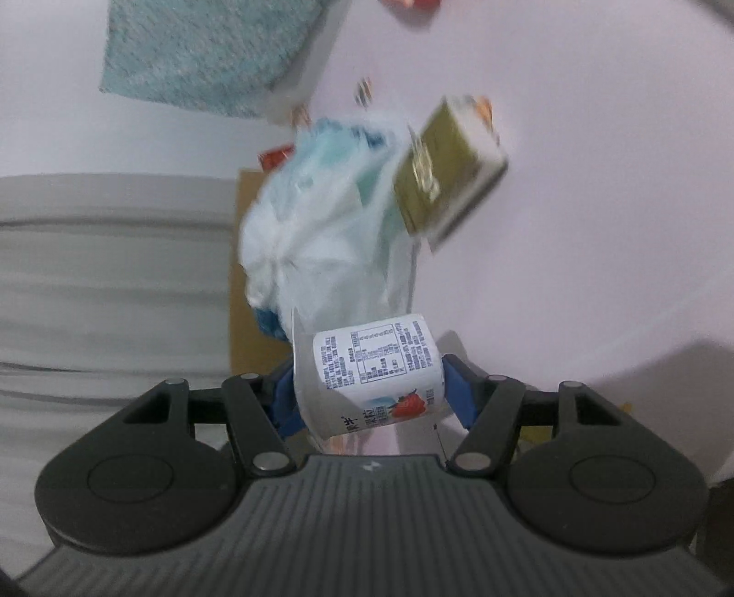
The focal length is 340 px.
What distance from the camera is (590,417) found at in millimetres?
72

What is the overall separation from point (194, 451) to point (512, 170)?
0.650 feet

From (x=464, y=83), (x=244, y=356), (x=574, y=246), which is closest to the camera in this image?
(x=574, y=246)

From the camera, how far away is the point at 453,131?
0.18 m

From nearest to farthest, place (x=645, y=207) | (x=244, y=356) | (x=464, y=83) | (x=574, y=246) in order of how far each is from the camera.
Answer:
(x=645, y=207)
(x=574, y=246)
(x=464, y=83)
(x=244, y=356)

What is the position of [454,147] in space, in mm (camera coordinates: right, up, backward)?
(46, 86, -184)

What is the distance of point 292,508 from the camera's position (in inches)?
1.82

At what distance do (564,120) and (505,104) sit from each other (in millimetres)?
49

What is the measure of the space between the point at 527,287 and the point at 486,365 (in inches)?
2.15

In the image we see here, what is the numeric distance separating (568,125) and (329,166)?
0.19 m

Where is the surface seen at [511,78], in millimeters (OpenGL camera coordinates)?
(85, 137, -172)

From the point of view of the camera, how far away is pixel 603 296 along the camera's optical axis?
131 millimetres

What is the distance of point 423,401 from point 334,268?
5.88 inches

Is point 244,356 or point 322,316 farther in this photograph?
point 244,356

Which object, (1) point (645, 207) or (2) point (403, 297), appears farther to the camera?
(2) point (403, 297)

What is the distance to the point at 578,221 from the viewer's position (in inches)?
5.62

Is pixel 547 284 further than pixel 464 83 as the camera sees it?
No

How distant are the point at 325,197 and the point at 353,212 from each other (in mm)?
26

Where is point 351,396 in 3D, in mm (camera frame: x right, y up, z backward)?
(-9, -39, -128)

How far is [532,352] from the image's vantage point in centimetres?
16.7

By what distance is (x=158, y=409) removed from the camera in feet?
0.24

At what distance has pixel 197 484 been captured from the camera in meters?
0.05

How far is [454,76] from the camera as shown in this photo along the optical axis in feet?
0.73
